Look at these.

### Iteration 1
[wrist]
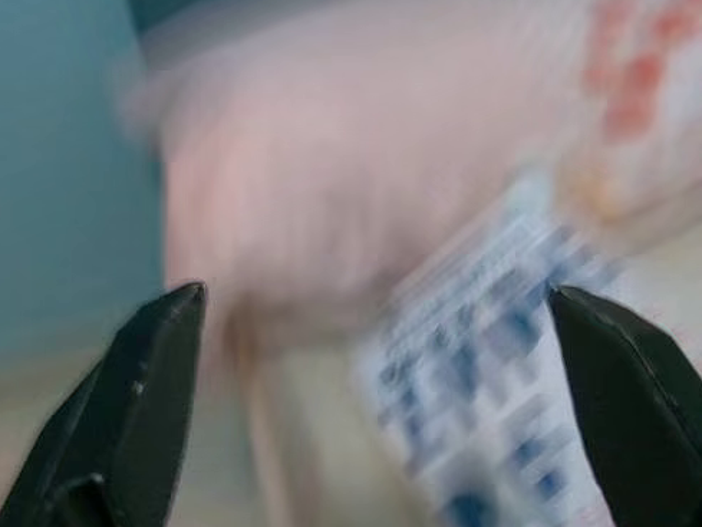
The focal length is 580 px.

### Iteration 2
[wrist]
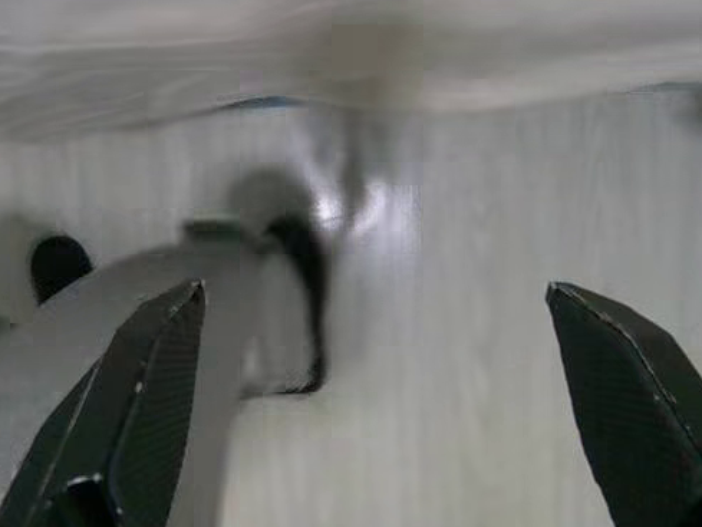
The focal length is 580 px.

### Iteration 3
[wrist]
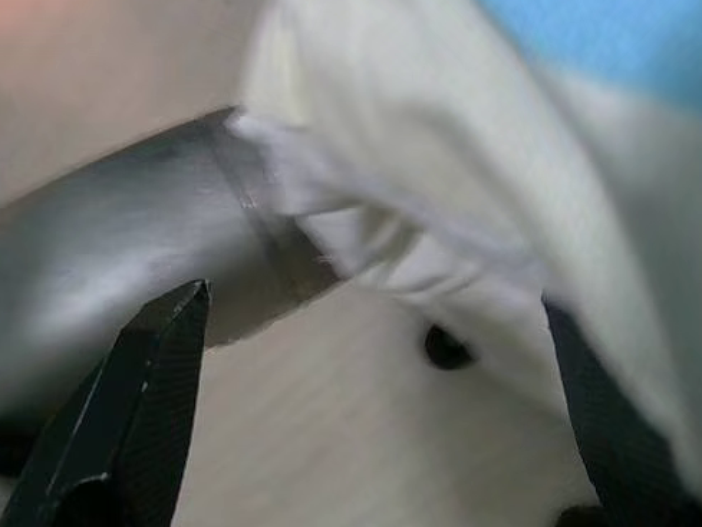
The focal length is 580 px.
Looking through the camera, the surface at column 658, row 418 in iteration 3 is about 70 millimeters away.
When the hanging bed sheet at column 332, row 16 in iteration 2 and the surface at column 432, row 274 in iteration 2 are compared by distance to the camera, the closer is the hanging bed sheet at column 332, row 16 in iteration 2.
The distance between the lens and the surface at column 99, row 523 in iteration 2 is 72 millimeters.
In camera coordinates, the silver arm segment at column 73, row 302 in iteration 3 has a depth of 177 millimeters.
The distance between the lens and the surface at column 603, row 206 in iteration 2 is 610 millimeters.
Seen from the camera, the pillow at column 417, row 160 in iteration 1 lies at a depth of 315 millimeters.
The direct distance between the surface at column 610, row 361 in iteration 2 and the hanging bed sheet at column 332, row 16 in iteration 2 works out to 140 millimeters.
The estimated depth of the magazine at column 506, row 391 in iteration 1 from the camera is 283 millimeters.
